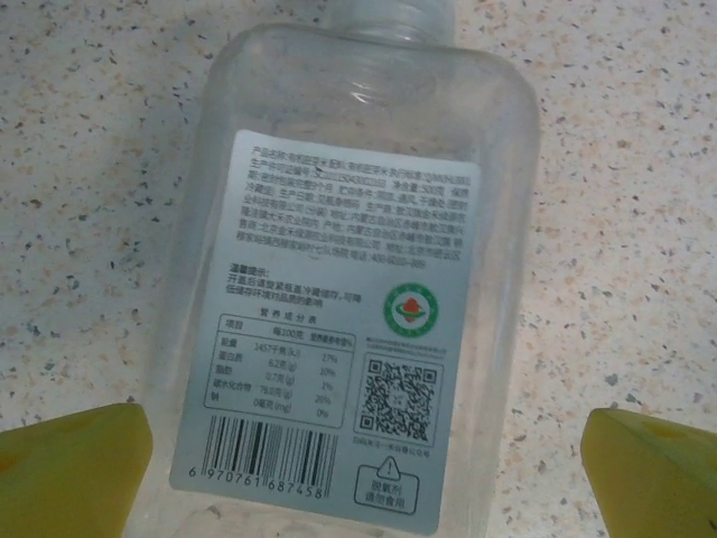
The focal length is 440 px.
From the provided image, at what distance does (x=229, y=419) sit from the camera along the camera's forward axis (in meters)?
0.097

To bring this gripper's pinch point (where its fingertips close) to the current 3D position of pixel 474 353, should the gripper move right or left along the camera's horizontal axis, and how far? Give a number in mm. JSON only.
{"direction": "right", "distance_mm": 39}

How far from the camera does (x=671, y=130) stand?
15.8cm

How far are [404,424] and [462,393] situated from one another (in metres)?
0.057

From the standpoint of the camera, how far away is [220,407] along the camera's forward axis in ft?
0.321

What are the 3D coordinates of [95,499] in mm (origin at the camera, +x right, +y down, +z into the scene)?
(-47, 41, 77)

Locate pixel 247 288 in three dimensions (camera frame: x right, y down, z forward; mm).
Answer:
(-26, 5, 101)

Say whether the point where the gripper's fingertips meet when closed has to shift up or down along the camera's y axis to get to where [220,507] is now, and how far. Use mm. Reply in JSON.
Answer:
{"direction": "down", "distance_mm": 46}

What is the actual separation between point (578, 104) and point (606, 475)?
130 mm

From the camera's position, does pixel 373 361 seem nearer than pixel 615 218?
Yes

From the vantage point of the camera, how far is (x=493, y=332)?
15.0 cm

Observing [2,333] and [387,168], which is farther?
[2,333]

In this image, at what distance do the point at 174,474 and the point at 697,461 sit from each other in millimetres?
99

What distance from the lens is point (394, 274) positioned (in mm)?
101

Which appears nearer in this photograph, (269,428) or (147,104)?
(269,428)

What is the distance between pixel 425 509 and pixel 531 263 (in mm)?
92

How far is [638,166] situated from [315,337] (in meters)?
0.135

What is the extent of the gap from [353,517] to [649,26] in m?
0.194

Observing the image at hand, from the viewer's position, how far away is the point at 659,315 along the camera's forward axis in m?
0.150

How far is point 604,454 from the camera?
0.276 feet

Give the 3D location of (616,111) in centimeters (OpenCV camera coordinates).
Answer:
(9.5, -5.8, 15.9)

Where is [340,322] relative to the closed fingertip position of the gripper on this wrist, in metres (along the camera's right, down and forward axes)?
(-0.005, -0.022, 0.007)

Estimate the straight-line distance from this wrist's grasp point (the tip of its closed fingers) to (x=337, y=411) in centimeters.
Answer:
0.8

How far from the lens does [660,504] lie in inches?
2.72

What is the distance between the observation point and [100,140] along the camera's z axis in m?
0.160
